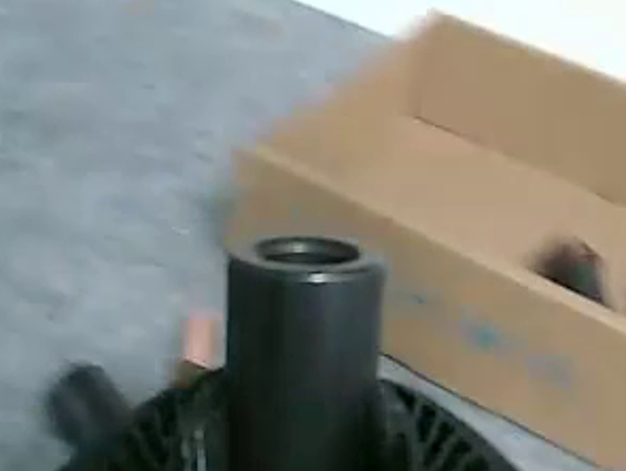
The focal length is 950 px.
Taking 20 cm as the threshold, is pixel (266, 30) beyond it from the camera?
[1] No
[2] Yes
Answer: 2
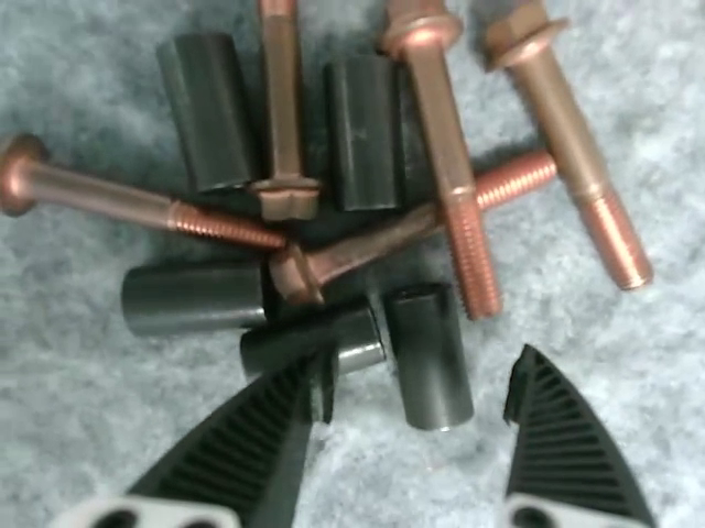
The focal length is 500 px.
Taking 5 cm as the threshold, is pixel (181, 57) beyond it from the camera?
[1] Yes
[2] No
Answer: 1
